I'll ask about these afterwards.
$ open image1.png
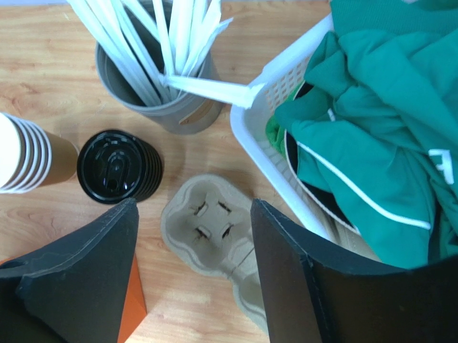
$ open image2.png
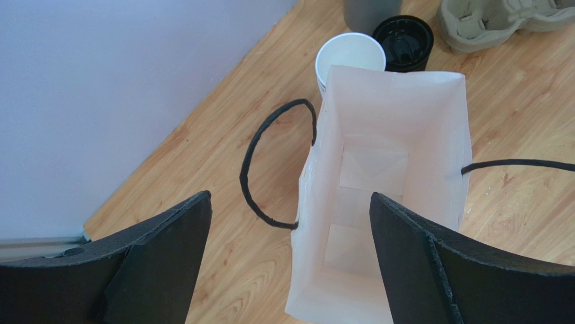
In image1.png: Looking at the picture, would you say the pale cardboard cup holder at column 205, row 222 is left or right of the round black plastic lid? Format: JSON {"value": "right"}
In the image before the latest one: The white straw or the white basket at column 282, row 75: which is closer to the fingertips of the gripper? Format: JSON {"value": "white straw"}
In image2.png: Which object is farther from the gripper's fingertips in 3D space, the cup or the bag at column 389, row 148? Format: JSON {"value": "bag"}
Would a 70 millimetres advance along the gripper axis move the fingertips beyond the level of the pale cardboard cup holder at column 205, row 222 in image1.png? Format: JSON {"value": false}
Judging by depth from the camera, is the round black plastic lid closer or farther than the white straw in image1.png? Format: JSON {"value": "farther"}
